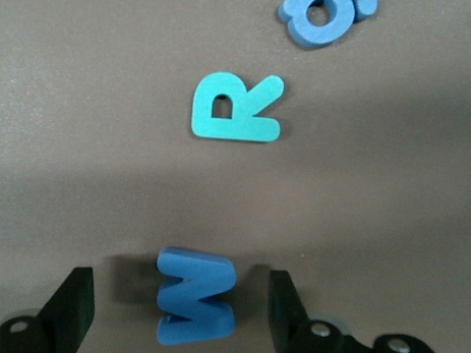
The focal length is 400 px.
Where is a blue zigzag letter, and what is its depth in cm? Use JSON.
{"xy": [198, 316], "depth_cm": 15.3}
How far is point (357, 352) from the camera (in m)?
0.108
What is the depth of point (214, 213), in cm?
15.9
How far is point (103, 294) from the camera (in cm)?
16.2
